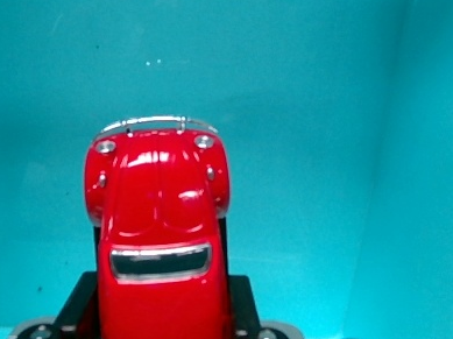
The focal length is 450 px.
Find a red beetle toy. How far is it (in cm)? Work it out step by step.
Pixel: (161, 225)
Opposite edges: (96, 254), (225, 241)
Size in pixels = sqrt((225 - 96)^2 + (254 - 241)^2) = 130 px
Real size: about 3.7 cm
Depth = focal length * real size / size in pixels = 450 * 3.7 / 130 = 12.8 cm
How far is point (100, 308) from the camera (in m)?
0.125
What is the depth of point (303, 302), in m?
0.243
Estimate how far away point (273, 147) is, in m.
0.214
